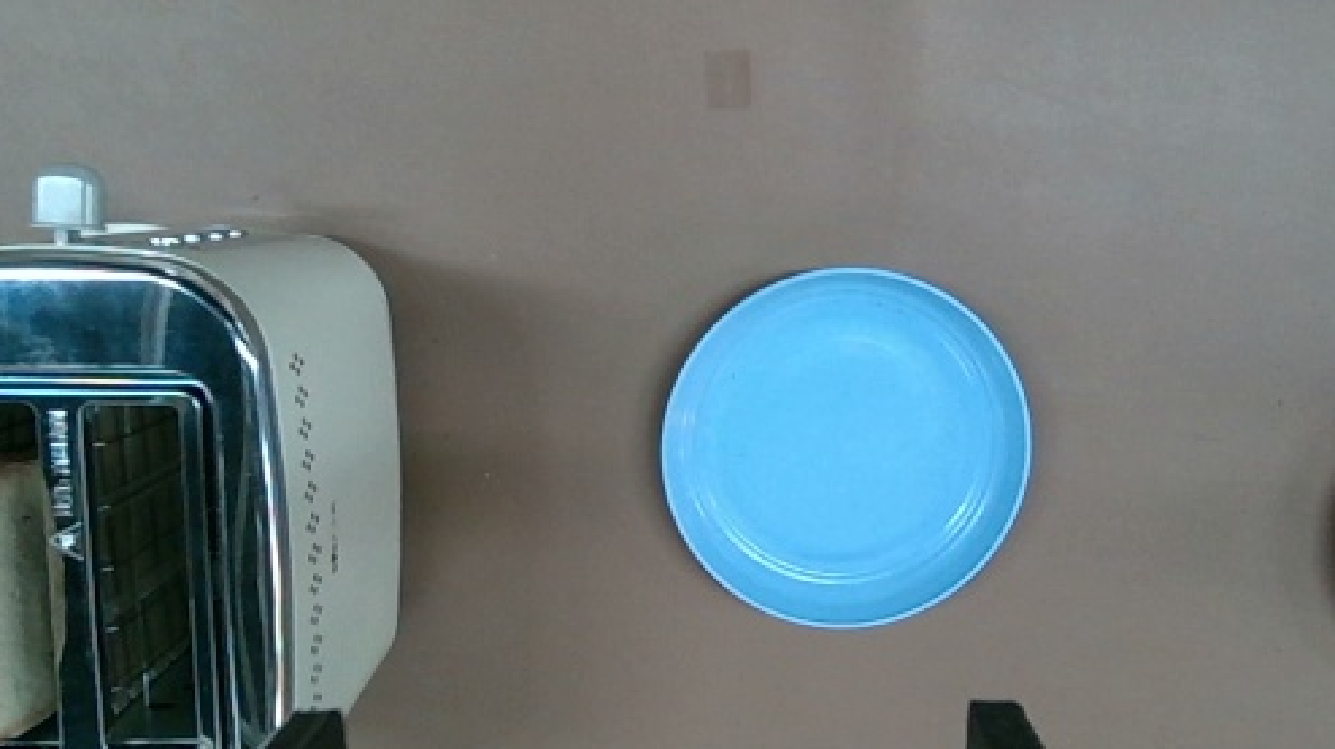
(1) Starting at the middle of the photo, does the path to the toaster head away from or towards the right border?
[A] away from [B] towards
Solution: A
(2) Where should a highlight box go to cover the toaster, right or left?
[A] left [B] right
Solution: A
